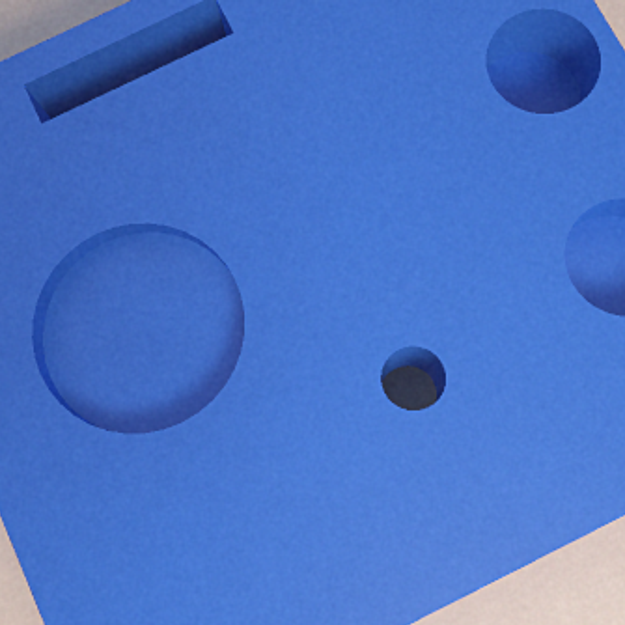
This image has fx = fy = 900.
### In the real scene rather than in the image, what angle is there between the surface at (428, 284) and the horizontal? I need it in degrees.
0°

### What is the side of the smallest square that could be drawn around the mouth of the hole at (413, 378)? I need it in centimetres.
1.6 centimetres

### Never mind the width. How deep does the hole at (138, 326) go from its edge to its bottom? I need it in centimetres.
0.7 centimetres

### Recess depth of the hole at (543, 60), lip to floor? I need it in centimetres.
2.2 centimetres

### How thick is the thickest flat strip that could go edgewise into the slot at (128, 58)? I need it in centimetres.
1.2 centimetres

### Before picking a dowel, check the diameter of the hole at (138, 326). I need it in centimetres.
5.3 centimetres

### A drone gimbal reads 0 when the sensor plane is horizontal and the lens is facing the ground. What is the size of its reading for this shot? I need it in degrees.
13°

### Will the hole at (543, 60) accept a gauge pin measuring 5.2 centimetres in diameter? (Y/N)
N

